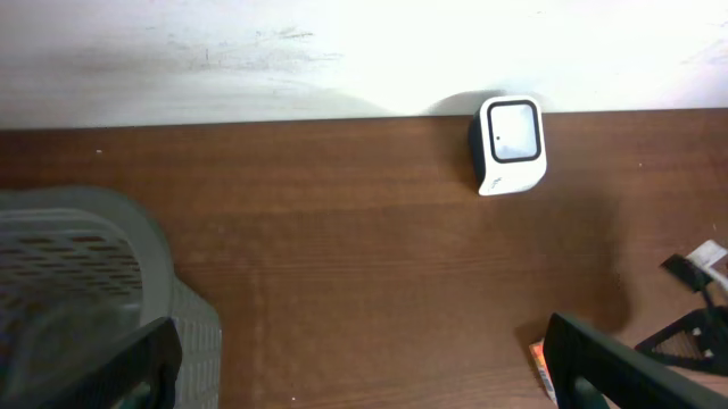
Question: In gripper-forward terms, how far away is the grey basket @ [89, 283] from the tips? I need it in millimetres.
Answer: around 247 mm

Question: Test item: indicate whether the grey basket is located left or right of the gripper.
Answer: left

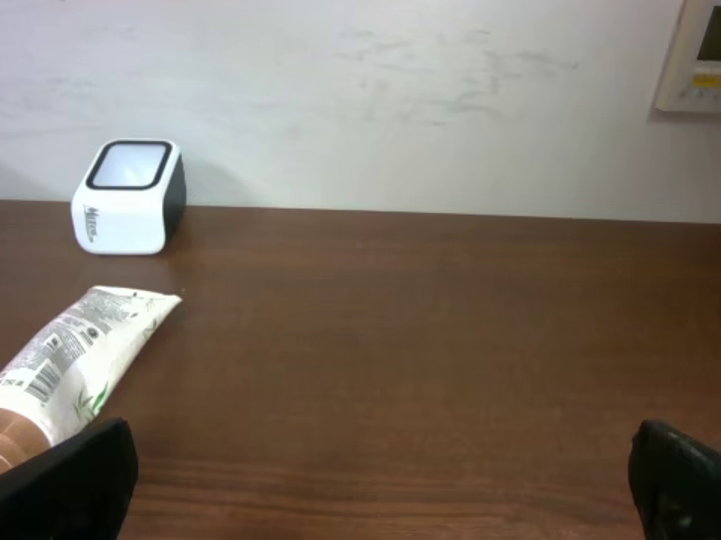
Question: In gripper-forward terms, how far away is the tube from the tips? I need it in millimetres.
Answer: around 135 mm

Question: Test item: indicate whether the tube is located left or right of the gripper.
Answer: left

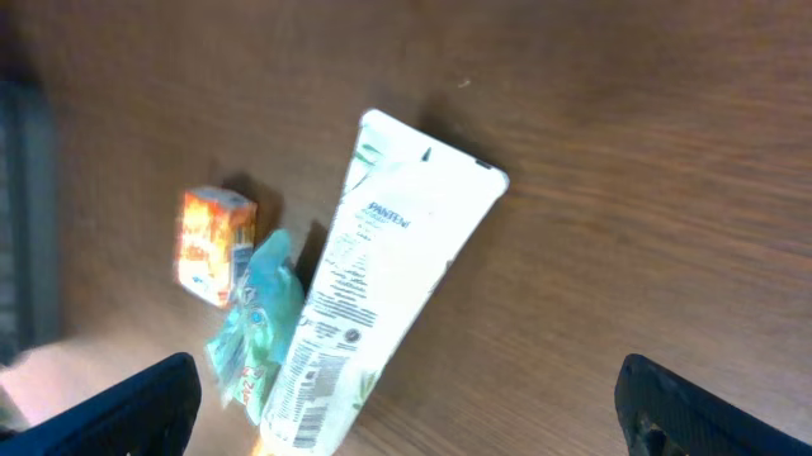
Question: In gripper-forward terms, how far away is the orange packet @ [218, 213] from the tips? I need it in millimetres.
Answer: around 183 mm

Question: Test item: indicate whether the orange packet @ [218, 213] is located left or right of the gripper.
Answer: left

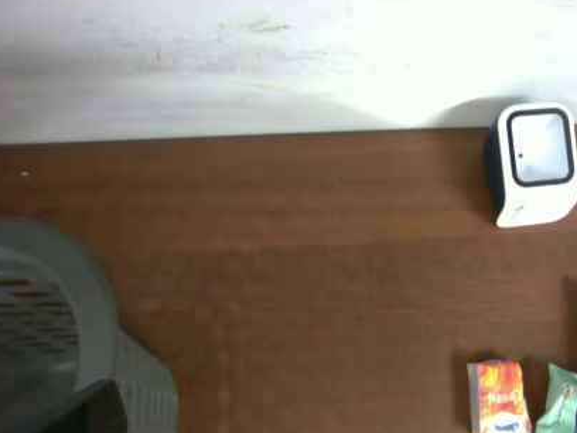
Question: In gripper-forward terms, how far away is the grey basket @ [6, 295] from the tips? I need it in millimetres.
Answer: around 167 mm

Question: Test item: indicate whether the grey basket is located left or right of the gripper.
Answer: left

